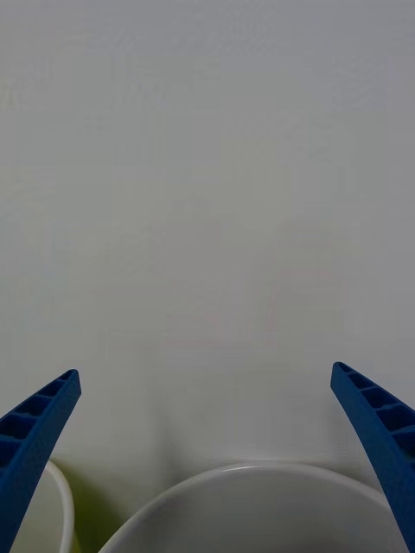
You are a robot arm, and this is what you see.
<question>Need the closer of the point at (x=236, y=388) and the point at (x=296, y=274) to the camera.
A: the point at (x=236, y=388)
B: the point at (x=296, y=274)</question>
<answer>B: the point at (x=296, y=274)</answer>
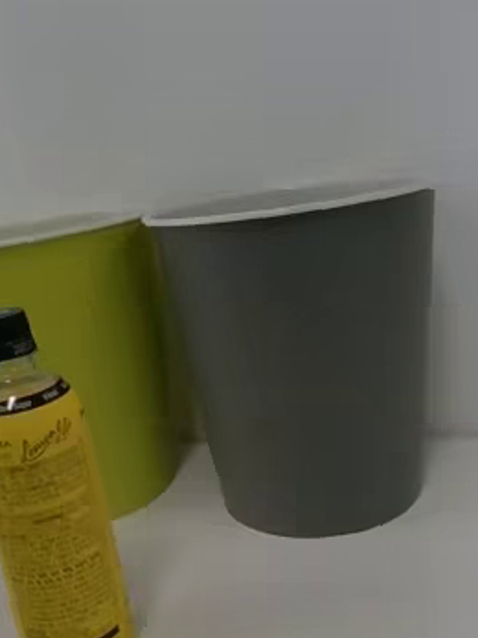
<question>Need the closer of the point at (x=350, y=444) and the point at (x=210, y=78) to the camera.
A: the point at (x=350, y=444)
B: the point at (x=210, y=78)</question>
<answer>A: the point at (x=350, y=444)</answer>
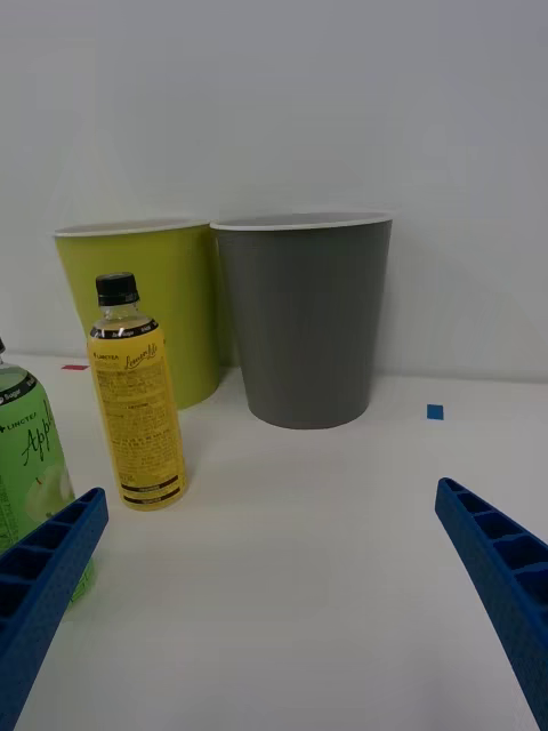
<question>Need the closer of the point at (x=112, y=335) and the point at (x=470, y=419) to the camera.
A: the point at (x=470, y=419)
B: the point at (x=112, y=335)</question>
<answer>B: the point at (x=112, y=335)</answer>
